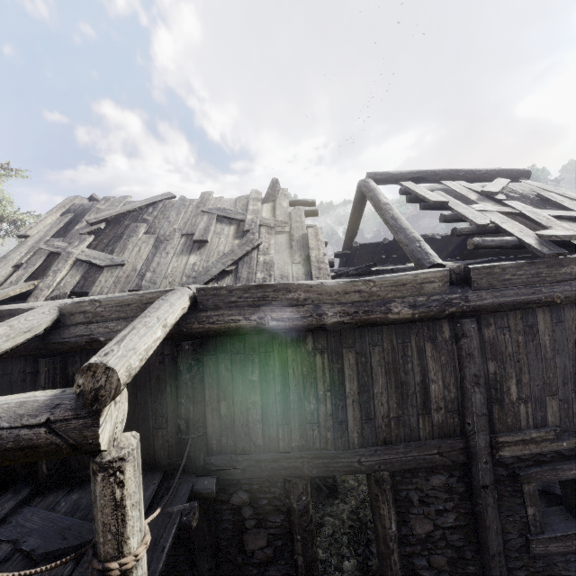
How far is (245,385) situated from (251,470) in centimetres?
143

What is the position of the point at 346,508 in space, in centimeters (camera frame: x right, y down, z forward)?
(165, 617, 807)

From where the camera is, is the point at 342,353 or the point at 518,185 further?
the point at 518,185

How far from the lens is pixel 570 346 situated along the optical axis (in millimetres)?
4953

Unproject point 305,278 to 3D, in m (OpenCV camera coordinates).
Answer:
(0.37, -0.20, 6.05)

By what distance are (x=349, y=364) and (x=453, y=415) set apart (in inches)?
77.7

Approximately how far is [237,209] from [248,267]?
2743mm

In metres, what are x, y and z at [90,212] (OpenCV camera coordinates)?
(-5.66, -2.15, 8.25)

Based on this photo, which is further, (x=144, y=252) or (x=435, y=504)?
(x=144, y=252)

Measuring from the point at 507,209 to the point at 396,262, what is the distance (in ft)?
23.5

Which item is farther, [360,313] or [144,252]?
[144,252]

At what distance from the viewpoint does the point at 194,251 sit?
22.4 ft

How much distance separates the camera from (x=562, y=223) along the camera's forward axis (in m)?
5.72

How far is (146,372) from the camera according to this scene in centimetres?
484

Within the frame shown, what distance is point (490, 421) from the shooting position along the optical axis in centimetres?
493

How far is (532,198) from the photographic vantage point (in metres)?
7.32

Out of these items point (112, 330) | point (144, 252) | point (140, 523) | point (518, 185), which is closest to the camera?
point (140, 523)

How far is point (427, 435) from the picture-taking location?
495cm

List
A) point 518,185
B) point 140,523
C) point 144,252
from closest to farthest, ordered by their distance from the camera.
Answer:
point 140,523 → point 144,252 → point 518,185

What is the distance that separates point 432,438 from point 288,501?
2.68 metres

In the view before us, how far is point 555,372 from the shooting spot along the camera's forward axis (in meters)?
4.96

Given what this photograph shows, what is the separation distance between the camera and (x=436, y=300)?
16.0ft

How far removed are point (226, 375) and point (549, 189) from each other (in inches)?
380
